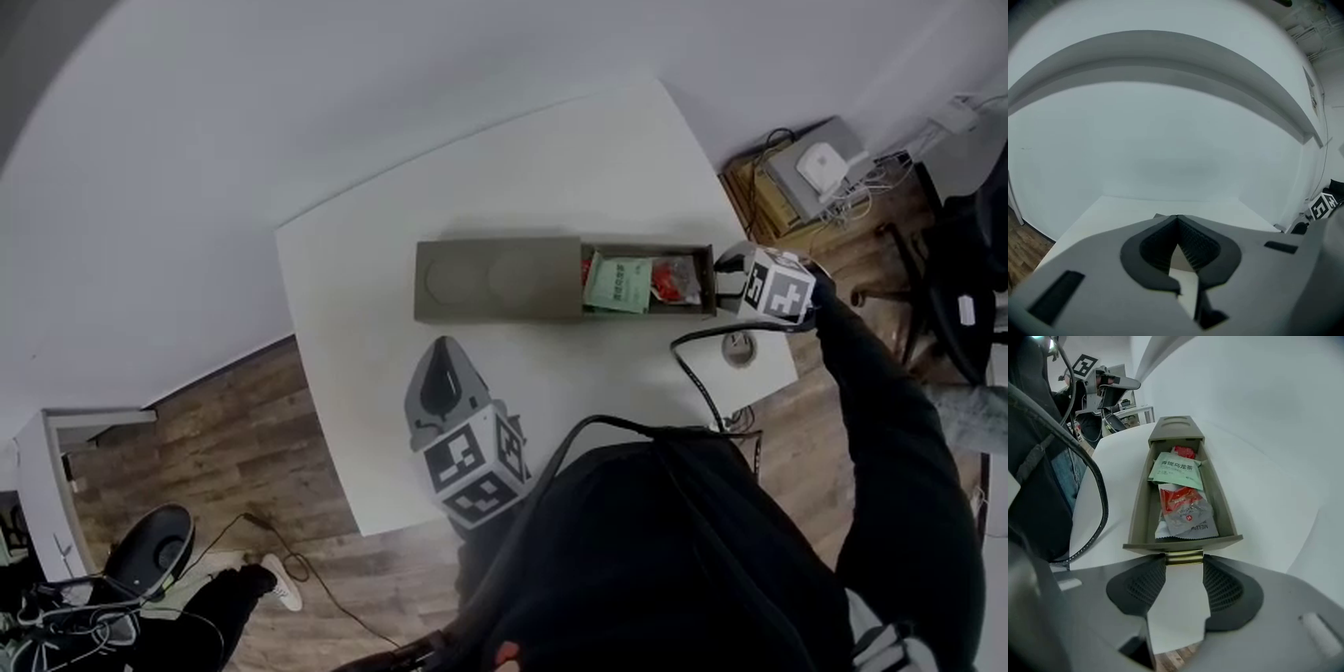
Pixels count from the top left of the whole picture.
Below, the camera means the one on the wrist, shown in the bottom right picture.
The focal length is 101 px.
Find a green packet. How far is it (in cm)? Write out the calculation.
Pixel: (1176, 471)
Edges: (1153, 465), (1200, 474)
Span in pixels = √((1200 - 1153)² + (474 - 465)²) = 48 px
Physical span ≈ 8.5 cm
Distance = focal length × physical span / span in pixels = 101 × 8.5 / 48 = 17.9 cm
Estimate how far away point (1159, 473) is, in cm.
15.9
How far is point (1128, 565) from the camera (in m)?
0.067
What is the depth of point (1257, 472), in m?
0.237
